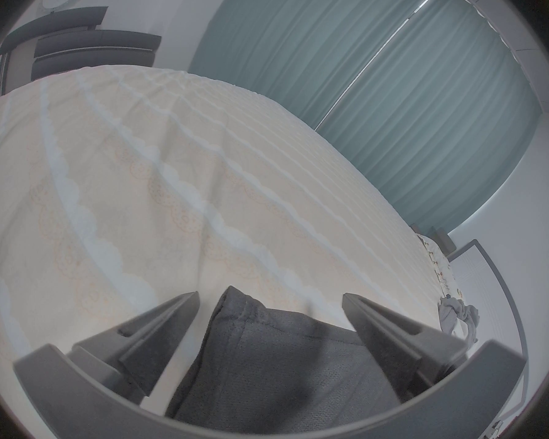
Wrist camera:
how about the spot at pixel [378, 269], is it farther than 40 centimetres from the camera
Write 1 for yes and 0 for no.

0

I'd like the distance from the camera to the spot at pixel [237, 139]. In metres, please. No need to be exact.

0.23 metres

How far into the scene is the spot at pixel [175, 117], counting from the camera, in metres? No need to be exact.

0.18 metres

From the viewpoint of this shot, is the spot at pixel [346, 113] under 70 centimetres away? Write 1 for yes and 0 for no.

0

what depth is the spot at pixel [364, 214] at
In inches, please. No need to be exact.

14 inches

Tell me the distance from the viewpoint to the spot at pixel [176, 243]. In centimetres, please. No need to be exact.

9 centimetres

